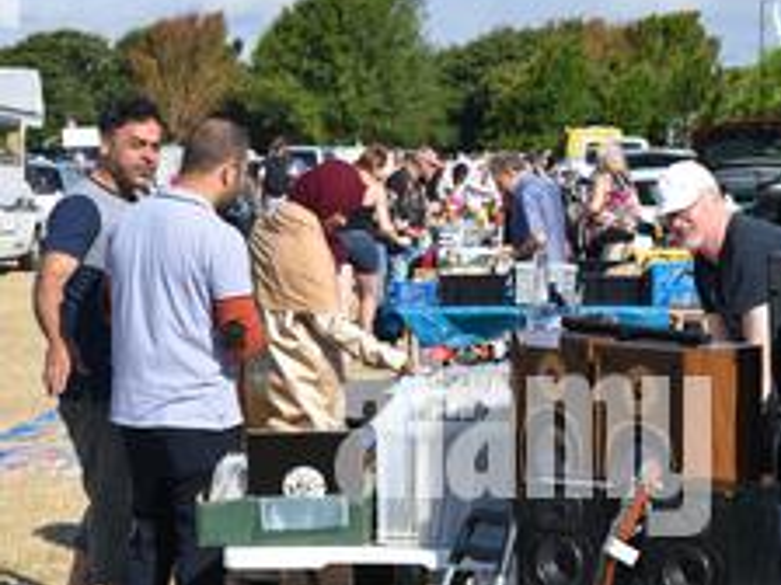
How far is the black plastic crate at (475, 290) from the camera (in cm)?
1204.7
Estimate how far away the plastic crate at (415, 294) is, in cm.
1268.0
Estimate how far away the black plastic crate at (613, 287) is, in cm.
1171.5
